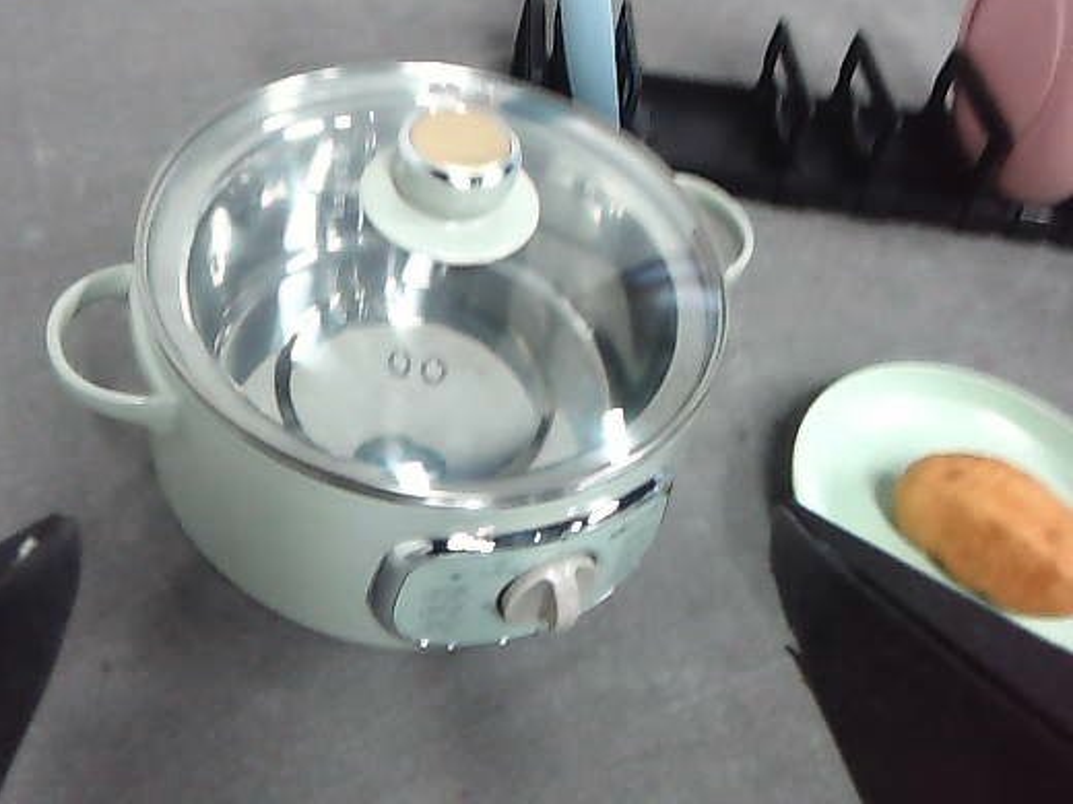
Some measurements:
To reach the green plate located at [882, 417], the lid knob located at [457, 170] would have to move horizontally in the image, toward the right.
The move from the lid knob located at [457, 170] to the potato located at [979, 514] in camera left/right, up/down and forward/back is 252 mm to the right, 149 mm down and 110 mm forward.
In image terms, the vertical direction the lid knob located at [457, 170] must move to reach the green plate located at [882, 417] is down.
